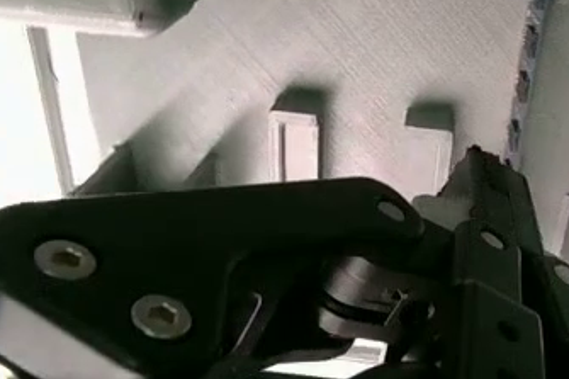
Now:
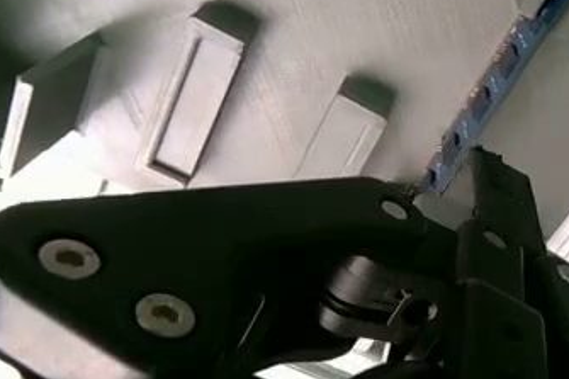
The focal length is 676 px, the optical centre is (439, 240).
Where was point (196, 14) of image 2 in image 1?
[273, 107]
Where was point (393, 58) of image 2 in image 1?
[439, 78]
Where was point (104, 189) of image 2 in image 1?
hidden
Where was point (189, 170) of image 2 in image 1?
hidden
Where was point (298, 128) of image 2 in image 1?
[385, 166]
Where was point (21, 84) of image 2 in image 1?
hidden
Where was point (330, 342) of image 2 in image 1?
on the gripper
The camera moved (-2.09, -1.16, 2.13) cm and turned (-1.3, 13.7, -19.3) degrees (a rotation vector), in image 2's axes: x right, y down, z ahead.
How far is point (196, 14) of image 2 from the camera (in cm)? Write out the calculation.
In image 1: (273, 107)
Lens distortion: small
Corrected for the turn = (273, 107) rotated by (1.3, -13.7, 19.3) degrees = (153, -1)
Shift in x = 153 − 196 = -43 px
Pixels from centre = 153 − 439 = -286 px
Depth = (focal length × move right − pixels from centre × move ahead) ÷ shift = (676 × (-2.09) − (-286) × 2.13) ÷ (-43) = (-1412.84 − (-609.18)) ÷ (-43) = -803.66 ÷ (-43) = 18.7 cm
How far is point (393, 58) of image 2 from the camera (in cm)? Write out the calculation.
In image 1: (439, 78)
Lens distortion: small
Corrected for the turn = (439, 78) rotated by (1.3, -13.7, 19.3) degrees = (335, 41)
Shift in x = 335 − 393 = -58 px
Pixels from centre = 335 − 439 = -104 px
Depth = (focal length × move right − pixels from centre × move ahead) ÷ shift = (676 × (-2.09) − (-104) × 2.13) ÷ (-58) = (-1412.84 − (-221.52)) ÷ (-58) = -1191.32 ÷ (-58) = 20.5 cm
